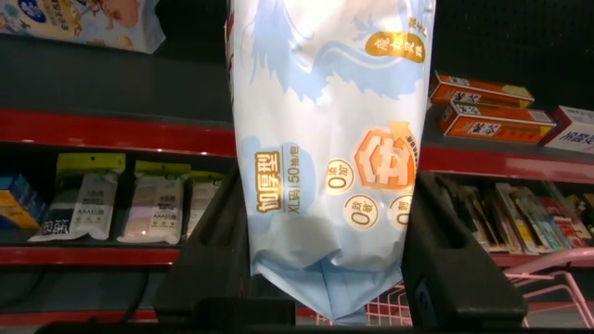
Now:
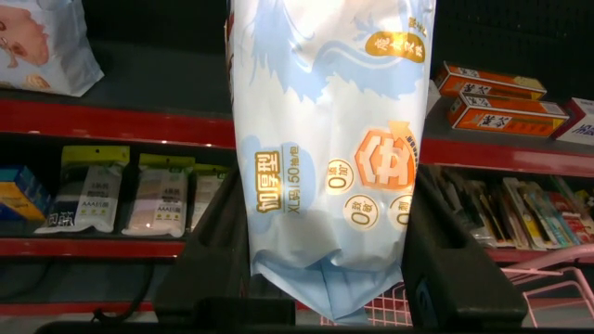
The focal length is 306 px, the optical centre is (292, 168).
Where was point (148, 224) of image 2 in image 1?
[143, 232]
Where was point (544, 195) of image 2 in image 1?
[536, 200]
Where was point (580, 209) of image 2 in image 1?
[571, 213]
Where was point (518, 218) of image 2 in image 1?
[510, 223]
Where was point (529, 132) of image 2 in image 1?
[518, 139]
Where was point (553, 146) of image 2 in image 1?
[543, 152]
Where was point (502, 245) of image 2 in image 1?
[495, 250]
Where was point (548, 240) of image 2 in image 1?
[541, 244]
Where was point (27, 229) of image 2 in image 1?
[21, 237]
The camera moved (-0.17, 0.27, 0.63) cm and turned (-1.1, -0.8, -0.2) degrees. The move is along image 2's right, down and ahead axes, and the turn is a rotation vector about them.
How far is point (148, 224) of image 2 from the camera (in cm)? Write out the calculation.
Same point in image 1: (143, 232)
Lens distortion: small
With the camera's turn undone = (143, 232) rotated by (1.1, 0.8, 0.2) degrees = (149, 225)
Disparity in x = 149 − 148 = 1 px, too small to triangulate
Depth by eye ≈ 69.6 cm
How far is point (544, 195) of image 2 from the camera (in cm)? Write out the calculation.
Same point in image 1: (536, 200)
Lens distortion: small
With the camera's turn undone = (536, 200) rotated by (1.1, 0.8, 0.2) degrees = (542, 195)
Disparity in x = 542 − 544 = -2 px, too small to triangulate
Depth by eye ≈ 102.6 cm
